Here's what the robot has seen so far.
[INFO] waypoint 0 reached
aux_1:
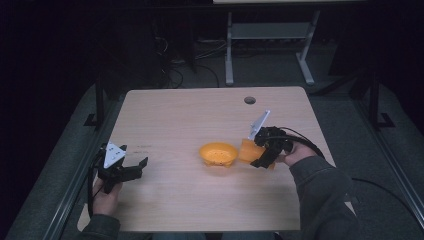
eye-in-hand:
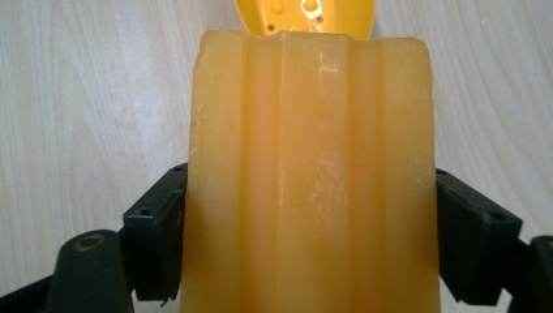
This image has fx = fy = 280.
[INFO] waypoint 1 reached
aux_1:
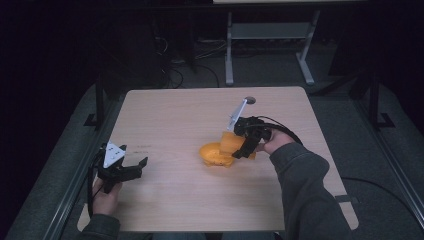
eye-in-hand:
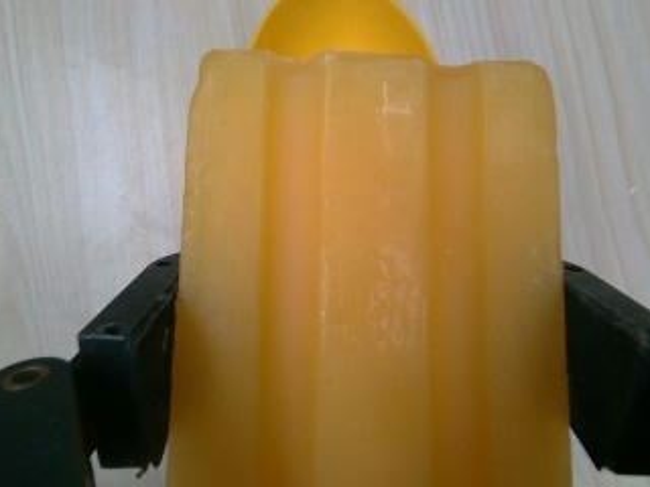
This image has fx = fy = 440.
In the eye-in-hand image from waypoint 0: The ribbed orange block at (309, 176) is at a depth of 7 cm.
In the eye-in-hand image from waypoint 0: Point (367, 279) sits 7 cm from the camera.
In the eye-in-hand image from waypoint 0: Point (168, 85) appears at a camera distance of 19 cm.
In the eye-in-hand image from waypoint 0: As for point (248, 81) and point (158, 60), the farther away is point (158, 60).
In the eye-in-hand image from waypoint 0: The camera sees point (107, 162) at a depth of 19 cm.
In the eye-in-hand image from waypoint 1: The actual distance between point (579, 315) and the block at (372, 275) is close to 4 cm.
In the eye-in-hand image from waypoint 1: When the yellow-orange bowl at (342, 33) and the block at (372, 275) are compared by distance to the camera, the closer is the block.
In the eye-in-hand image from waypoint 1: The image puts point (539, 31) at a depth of 23 cm.
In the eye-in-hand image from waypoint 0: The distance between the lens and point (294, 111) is 8 cm.
